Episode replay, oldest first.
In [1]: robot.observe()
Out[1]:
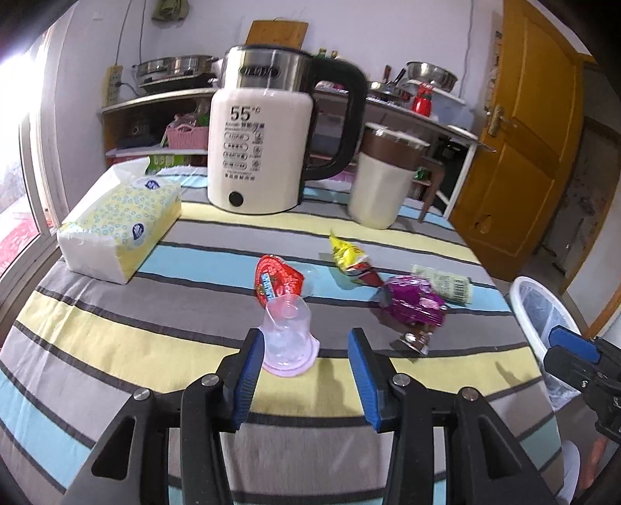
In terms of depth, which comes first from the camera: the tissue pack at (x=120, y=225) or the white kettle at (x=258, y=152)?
the tissue pack
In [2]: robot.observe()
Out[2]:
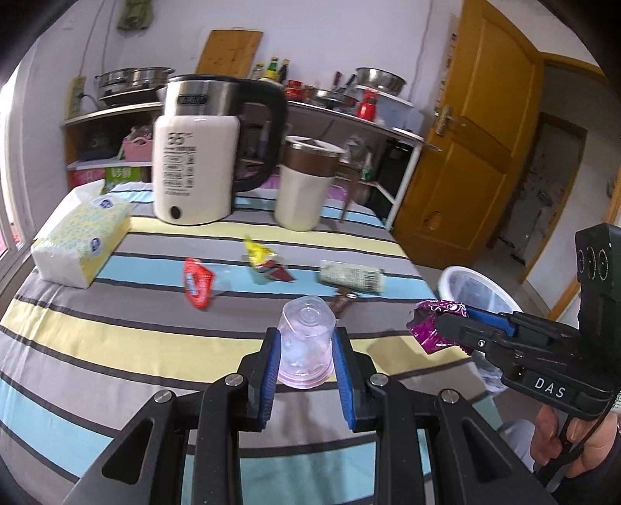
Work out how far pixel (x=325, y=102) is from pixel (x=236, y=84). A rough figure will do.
77 centimeters
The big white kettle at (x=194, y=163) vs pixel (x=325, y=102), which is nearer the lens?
the big white kettle at (x=194, y=163)
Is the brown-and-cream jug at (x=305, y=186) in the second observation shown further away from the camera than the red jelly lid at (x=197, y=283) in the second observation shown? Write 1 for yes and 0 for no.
1
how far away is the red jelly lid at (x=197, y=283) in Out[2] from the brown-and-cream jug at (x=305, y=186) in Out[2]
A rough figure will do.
20 centimeters
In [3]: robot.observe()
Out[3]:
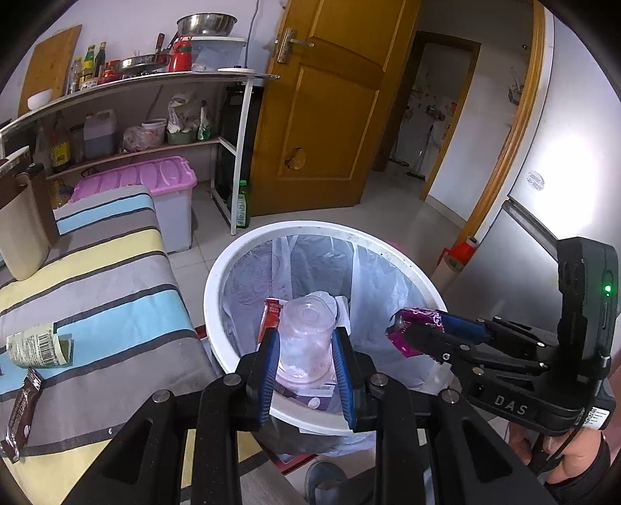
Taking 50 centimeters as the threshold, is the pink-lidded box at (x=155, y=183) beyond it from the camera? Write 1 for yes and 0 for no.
1
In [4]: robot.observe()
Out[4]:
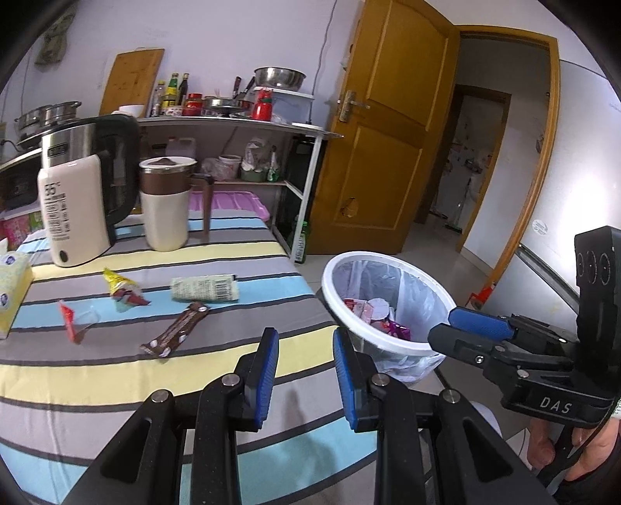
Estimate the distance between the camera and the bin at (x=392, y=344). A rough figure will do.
26 centimeters
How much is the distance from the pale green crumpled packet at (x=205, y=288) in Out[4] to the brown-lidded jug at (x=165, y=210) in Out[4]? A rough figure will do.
14 centimeters
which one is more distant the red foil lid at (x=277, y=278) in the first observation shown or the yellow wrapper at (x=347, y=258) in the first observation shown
the yellow wrapper
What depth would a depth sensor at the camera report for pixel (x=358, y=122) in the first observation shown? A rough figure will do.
25 centimeters
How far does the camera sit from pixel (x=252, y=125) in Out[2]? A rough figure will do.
104 centimeters
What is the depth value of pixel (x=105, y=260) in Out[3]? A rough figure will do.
18 centimeters
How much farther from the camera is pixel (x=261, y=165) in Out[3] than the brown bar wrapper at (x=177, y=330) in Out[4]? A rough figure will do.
84 centimeters
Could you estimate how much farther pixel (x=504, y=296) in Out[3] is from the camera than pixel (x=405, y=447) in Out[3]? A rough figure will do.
44 centimeters
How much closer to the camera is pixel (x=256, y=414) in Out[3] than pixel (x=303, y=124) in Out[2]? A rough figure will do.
109 centimeters
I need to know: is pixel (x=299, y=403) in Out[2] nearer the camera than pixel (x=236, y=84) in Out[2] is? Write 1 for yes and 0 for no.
1
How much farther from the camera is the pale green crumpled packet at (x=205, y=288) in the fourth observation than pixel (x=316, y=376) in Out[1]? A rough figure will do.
11 centimeters
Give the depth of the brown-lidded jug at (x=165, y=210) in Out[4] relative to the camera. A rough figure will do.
29 centimeters
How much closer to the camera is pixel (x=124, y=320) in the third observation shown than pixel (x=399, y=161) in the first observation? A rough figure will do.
11 centimeters
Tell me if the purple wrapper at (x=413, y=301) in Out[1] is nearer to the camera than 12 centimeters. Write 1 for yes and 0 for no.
0
